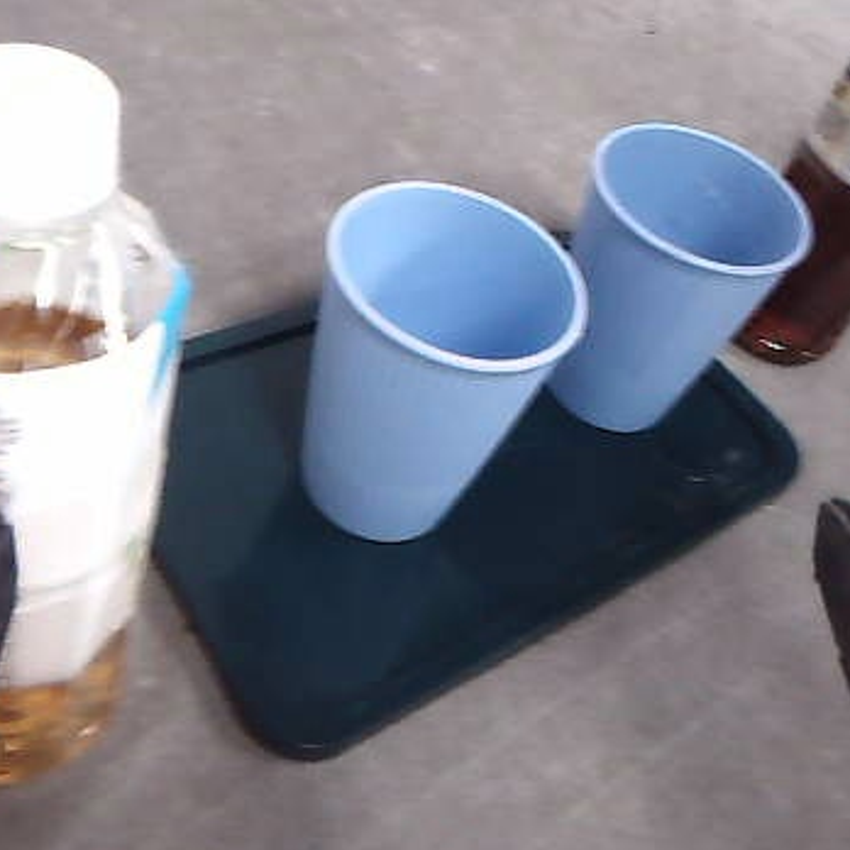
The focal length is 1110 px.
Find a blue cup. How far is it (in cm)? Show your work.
Position in the image: (453, 306)
Edge pixels: (425, 531), (467, 192)
Span in pixels = √((467 - 425)² + (531 - 192)²) = 342 px
Physical span ≈ 12.0 cm
Depth = focal length × physical span / span in pixels = 1110 × 12.0 / 342 = 38.9 cm
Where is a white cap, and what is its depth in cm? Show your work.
Position in the image: (23, 147)
Edge pixels: (24, 45), (24, 223)
Span in pixels = 223 - 45 = 178 px
Physical span ≈ 3.2 cm
Depth = focal length × physical span / span in pixels = 1110 × 3.2 / 178 = 20.0 cm
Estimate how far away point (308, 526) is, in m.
0.39
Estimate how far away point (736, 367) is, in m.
0.52
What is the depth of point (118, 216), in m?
0.21
